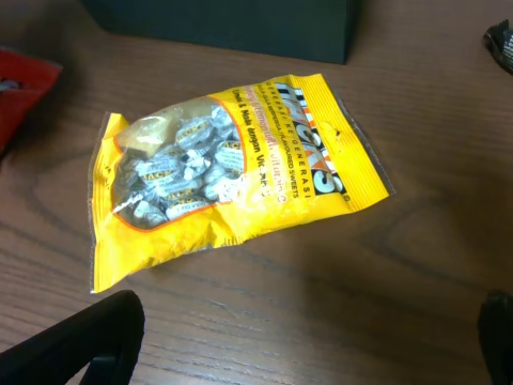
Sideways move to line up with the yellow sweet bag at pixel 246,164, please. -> 1.4 inches to the left
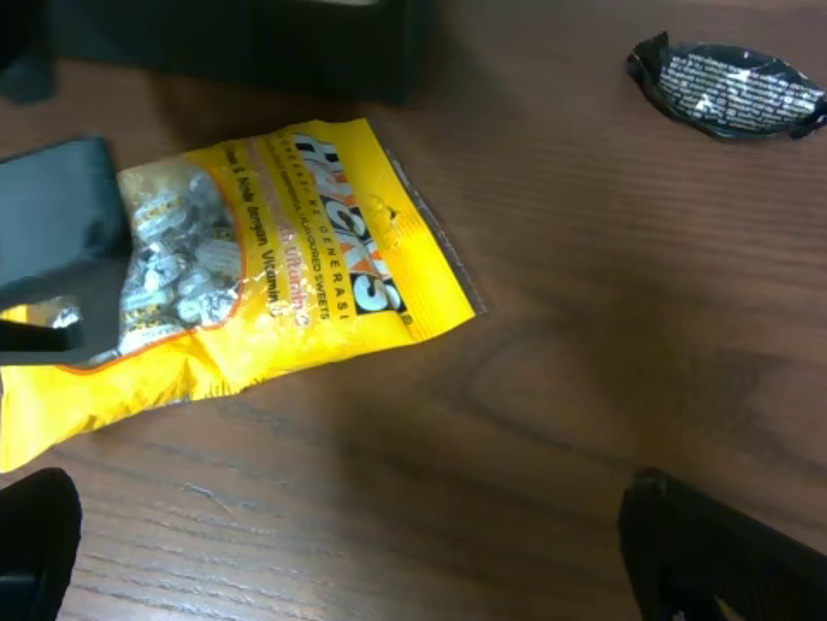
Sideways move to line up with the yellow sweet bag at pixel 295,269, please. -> 0.7 inches to the left
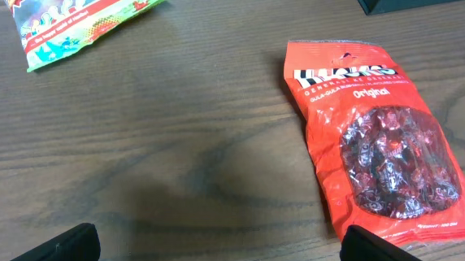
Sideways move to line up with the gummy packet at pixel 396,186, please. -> 4.6 inches to the right
